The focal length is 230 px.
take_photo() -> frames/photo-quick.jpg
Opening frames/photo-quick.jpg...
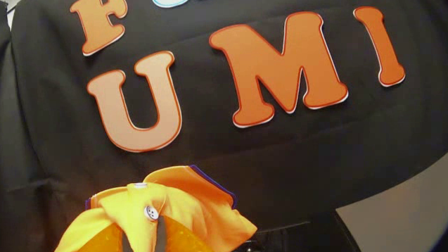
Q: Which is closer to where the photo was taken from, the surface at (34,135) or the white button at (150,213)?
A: The white button at (150,213).
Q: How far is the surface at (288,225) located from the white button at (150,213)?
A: Approximately 737 mm.
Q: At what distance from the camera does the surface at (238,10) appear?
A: Approximately 655 mm.
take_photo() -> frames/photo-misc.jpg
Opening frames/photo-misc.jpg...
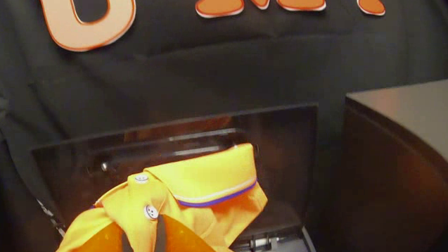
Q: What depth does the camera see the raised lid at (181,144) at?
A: Approximately 260 mm.
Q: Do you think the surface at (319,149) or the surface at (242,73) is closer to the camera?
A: The surface at (242,73).
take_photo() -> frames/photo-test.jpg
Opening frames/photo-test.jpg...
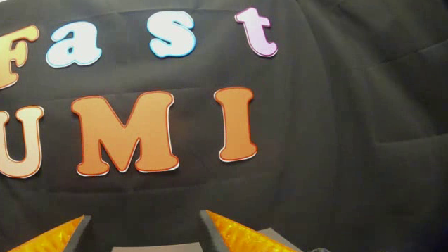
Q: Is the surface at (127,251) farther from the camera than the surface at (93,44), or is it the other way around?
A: The surface at (93,44).
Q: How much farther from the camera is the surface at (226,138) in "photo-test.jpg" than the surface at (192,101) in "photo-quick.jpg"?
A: 198 mm.
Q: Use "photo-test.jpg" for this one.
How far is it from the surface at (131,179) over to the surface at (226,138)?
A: Approximately 394 mm.
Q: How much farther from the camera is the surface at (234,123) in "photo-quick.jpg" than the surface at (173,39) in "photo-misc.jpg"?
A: 153 mm.
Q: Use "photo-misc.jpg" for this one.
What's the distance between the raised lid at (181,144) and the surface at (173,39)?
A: Approximately 393 mm.
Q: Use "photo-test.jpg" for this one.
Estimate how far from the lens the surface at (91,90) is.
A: Approximately 741 mm.
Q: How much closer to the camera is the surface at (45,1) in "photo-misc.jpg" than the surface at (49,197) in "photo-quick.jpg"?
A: 191 mm.
